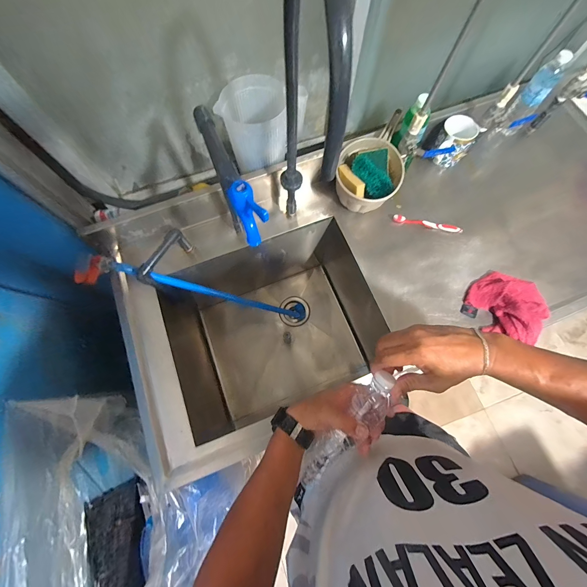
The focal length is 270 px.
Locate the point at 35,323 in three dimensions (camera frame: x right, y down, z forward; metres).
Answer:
(-0.607, 0.071, 0.644)

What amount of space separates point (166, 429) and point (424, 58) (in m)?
1.13

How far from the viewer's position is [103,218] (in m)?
0.75

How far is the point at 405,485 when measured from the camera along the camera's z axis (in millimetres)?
336

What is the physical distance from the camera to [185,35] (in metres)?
0.50

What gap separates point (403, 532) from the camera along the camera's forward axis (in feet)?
0.86

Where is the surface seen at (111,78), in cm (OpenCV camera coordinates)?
(-34.7, -41.0, 52.3)

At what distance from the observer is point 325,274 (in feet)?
3.55

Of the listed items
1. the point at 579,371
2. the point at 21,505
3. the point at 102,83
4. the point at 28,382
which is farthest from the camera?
the point at 28,382

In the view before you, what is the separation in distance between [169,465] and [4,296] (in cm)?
50.7

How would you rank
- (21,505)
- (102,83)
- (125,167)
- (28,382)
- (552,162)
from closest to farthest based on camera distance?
(21,505)
(102,83)
(28,382)
(125,167)
(552,162)

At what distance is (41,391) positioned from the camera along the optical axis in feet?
2.00

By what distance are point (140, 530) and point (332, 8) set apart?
109.1 centimetres

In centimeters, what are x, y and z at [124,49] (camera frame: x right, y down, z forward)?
(-30.3, -43.7, 49.2)

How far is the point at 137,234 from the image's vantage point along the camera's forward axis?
0.71m

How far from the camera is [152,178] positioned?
0.74 m

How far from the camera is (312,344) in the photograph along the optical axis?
100.4 cm

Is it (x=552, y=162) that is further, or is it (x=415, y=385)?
(x=552, y=162)

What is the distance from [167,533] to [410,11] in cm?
138.4

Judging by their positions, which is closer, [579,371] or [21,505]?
[579,371]

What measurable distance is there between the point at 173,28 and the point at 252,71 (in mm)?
163

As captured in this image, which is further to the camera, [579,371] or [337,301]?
[337,301]

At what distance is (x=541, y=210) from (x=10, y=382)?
135.3cm
